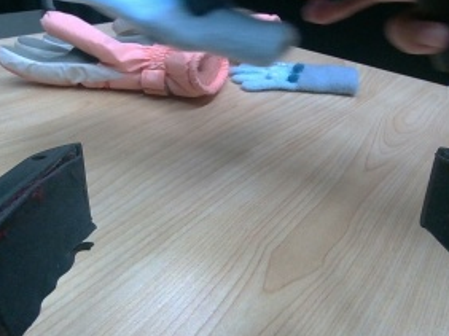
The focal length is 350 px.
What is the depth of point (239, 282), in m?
0.154
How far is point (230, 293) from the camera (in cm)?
14.9
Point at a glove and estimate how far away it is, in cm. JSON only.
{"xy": [107, 62], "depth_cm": 30.8}
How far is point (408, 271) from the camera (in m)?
0.166
